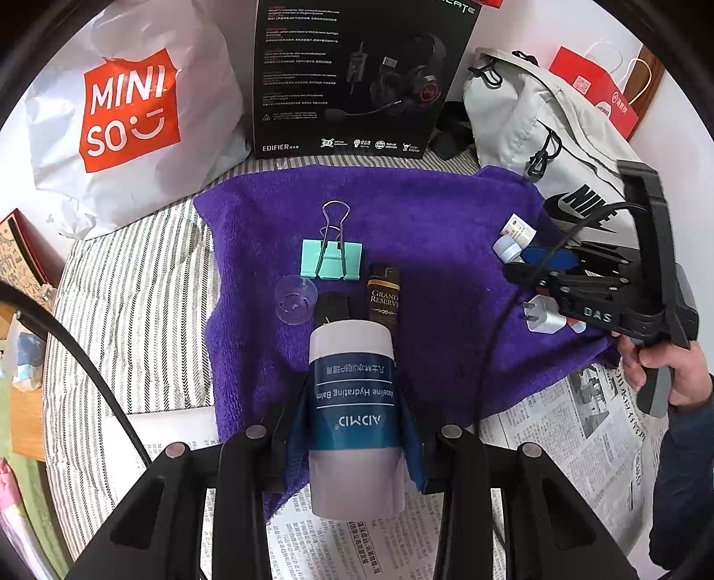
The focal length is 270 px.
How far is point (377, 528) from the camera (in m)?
0.124
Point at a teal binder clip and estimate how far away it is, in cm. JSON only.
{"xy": [331, 259], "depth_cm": 18.7}
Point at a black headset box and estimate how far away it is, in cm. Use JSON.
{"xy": [357, 76], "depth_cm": 19.6}
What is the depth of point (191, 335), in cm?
16.4
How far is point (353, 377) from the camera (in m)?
0.092
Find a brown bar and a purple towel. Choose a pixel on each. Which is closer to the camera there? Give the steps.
Brown bar: at (383, 297), depth ≈ 18.2 cm
Purple towel: at (437, 214), depth ≈ 24.9 cm
Depths: 18.2 < 24.9
Answer: brown bar
